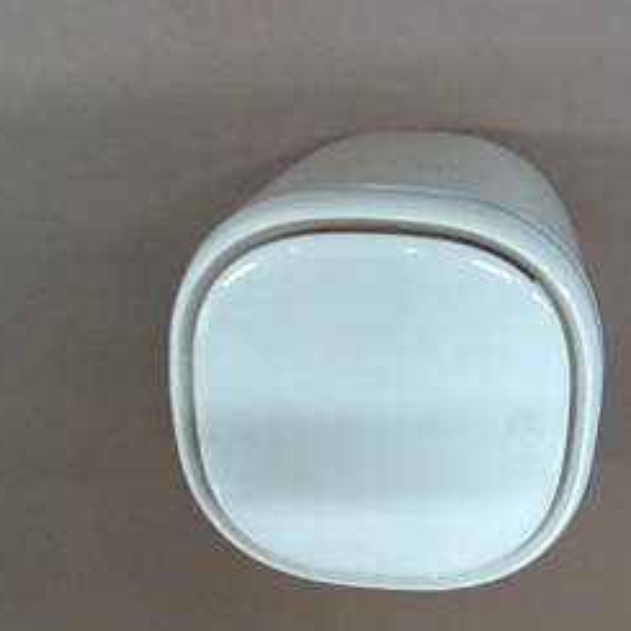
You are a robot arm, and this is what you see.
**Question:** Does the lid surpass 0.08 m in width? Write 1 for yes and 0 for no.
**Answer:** 1

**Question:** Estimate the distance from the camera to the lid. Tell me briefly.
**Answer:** The lid appears at a camera distance of 0.297 m.

